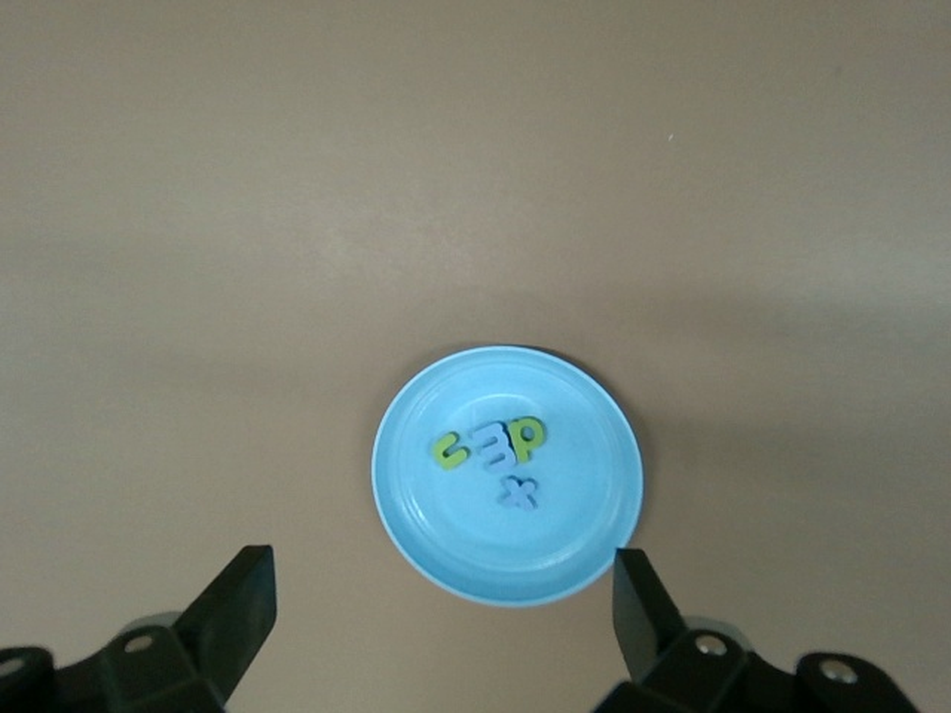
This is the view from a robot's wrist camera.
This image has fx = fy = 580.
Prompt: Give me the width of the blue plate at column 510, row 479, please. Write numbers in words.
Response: One hundred ninety-eight millimetres.

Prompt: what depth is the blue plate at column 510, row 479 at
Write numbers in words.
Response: Four hundred thirty-six millimetres.

